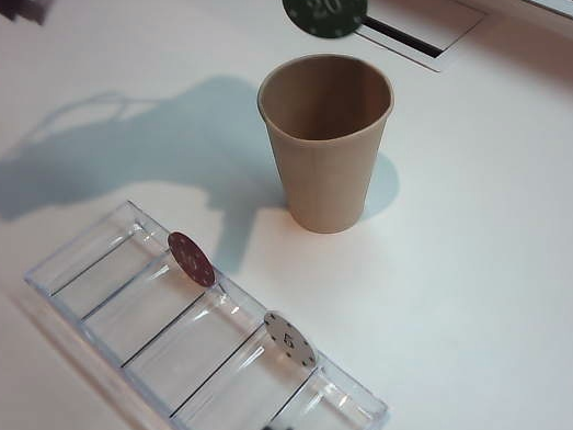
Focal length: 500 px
In the approach direction, what's the distance between the fingertips and the cup at (328, 147)? [mm]

The approach depth from the fingertips to the cup at (328, 147) is about 182 mm.

Given the gripper's current pointing direction, how far ahead of the fingertips is the chip at (325, 1)? [mm]

The fingertips would come level with the chip at (325, 1) after a forward move of 180 mm.

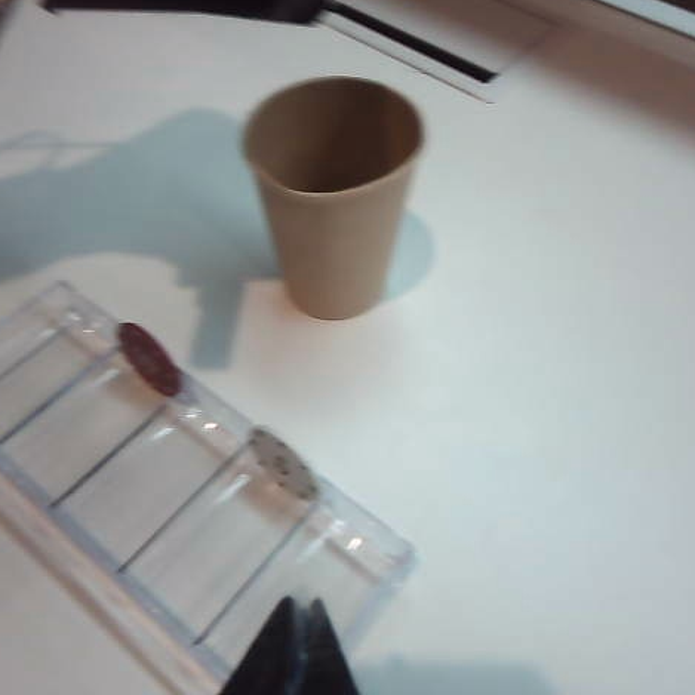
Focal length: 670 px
In the approach direction, what's the distance between the fingertips and the tray at (45, 526)? [mm]

The approach depth from the fingertips to the tray at (45, 526) is about 129 mm.

